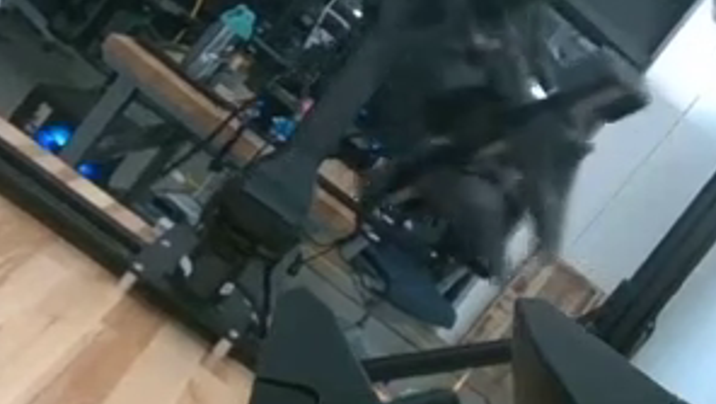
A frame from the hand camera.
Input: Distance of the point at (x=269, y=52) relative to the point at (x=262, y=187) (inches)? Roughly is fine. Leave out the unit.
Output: 64
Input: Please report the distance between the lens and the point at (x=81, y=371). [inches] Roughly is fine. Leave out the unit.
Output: 23
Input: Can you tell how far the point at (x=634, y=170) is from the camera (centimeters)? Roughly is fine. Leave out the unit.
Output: 406
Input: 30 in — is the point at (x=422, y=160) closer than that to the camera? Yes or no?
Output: yes
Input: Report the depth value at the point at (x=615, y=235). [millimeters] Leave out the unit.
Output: 4088
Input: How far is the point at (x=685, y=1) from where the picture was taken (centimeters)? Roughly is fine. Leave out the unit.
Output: 419
